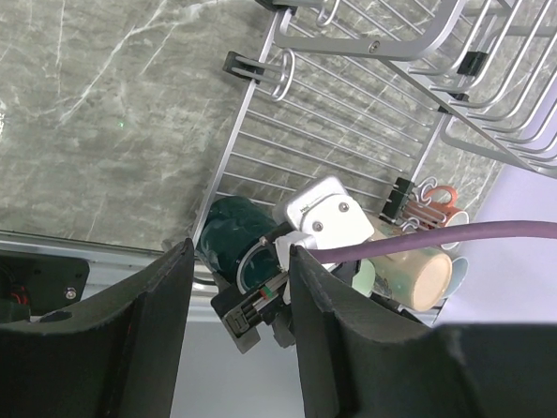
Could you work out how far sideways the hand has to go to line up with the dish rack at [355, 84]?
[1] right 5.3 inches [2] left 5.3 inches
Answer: 1
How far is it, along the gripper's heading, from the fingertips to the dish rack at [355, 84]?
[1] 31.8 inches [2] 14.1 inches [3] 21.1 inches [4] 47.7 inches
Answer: 2
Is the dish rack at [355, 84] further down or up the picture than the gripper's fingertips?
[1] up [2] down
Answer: 1
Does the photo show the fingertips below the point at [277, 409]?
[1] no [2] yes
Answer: 1
